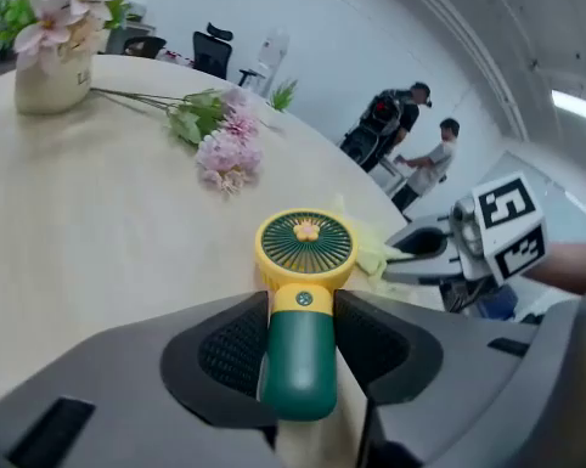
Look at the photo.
Given the fan at (306, 294) and point (416, 128), return the one closer to the camera. -> The fan at (306, 294).
Given point (433, 221) and point (291, 89), return the one closer to the camera. -> Point (433, 221).
Given point (231, 288) and point (161, 97), return the one closer to the camera. -> Point (231, 288).
Given point (286, 152) and point (378, 51), return the one closer to the camera. -> Point (286, 152).
Please determine how far apart the fan at (306, 294) and point (416, 128) are. Round it. -> About 336cm.
how far between point (286, 152) and point (433, 221)
Round it. -> About 29cm.
